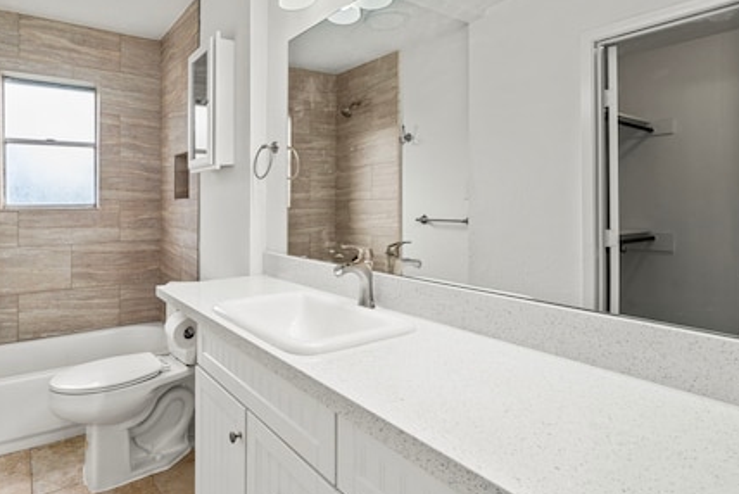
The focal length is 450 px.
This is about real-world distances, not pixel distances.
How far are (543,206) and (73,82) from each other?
3.12m

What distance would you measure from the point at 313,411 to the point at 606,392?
52 centimetres

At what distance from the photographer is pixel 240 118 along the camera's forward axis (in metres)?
2.08

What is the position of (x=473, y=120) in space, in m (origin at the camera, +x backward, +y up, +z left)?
(-1.28, 0.36, -0.28)

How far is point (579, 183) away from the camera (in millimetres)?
1075

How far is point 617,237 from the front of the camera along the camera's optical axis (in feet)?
3.41

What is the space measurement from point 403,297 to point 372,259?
254 mm

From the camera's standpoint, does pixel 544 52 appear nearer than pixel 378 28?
Yes

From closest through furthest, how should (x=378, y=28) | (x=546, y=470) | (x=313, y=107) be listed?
(x=546, y=470) → (x=378, y=28) → (x=313, y=107)

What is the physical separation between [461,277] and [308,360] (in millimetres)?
549

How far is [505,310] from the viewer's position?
3.74 ft

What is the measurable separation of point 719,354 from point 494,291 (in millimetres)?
450

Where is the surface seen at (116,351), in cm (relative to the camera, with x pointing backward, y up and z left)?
(-292, -71, 174)

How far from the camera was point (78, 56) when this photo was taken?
9.04 ft

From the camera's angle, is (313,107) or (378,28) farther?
(313,107)

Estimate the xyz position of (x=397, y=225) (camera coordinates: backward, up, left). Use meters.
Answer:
(-1.53, 0.08, -0.08)

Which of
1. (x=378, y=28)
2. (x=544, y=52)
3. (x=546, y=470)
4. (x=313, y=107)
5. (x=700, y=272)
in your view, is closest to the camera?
(x=546, y=470)

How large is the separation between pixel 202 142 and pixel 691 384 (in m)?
2.11

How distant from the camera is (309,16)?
1.76 metres

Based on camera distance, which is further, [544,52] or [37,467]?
[37,467]

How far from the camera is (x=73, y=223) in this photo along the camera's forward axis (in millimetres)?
2838

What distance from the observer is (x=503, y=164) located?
1214mm

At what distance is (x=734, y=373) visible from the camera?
836 millimetres
